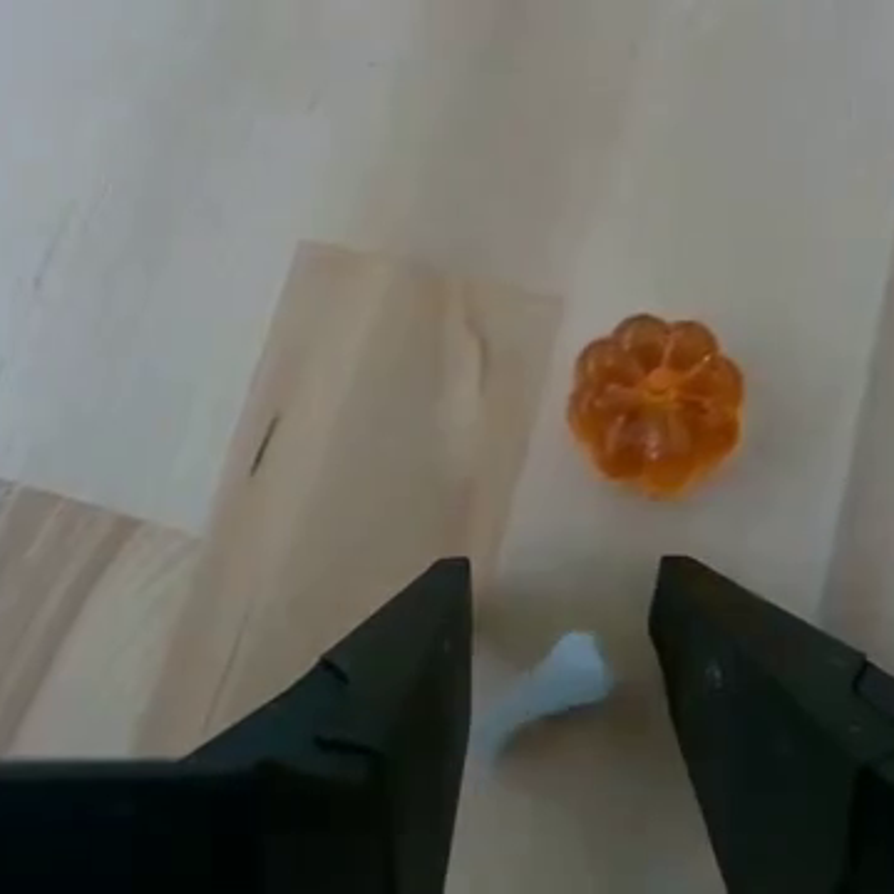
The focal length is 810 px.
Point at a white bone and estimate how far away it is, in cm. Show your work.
Location: (547, 696)
Edges: (479, 759), (602, 650)
Apparent size = √((602 - 479)² + (759 - 650)²) = 164 px
Actual size ≈ 2.2 cm
Depth = focal length × actual size / apparent size = 810 × 2.2 / 164 = 10.9 cm
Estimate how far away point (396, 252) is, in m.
0.122
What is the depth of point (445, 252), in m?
0.121
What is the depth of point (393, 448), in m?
0.117
